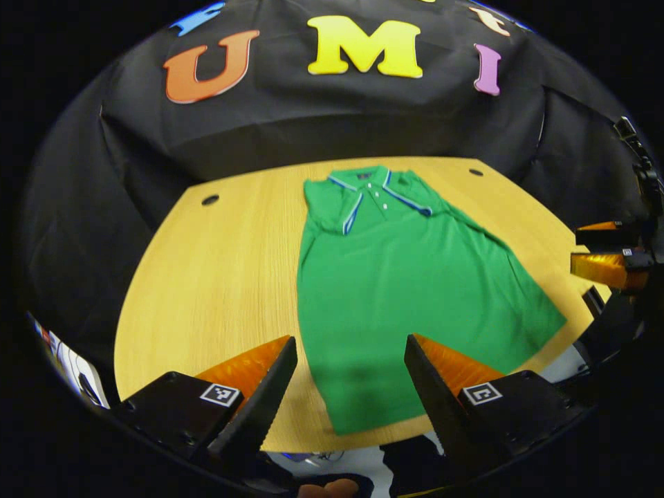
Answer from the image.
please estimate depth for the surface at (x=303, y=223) around 37.1 cm
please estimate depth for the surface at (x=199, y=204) around 47.9 cm
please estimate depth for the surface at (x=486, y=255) around 28.6 cm
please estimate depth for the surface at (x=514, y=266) around 26.1 cm
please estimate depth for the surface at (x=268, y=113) around 48.6 cm
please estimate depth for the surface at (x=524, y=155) around 48.8 cm
